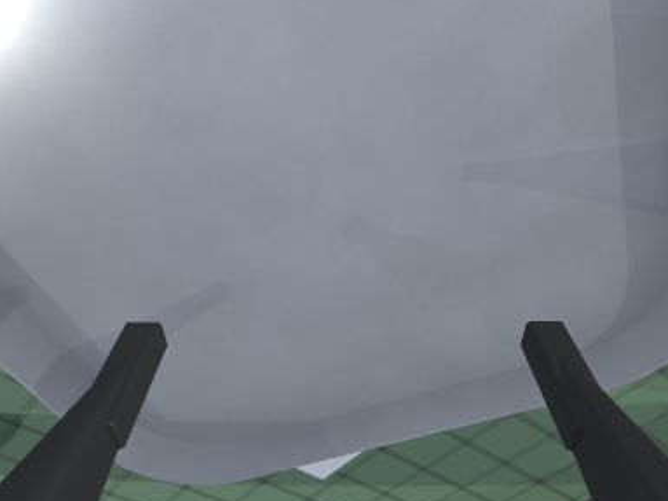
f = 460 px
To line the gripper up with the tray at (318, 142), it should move 0.9 centimeters to the left and 0.9 centimeters up.
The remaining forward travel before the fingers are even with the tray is 8.6 centimeters.
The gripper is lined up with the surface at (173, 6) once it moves 5.4 centimeters to the left and 5.6 centimeters up.
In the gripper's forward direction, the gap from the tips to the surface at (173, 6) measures 8.5 centimeters.
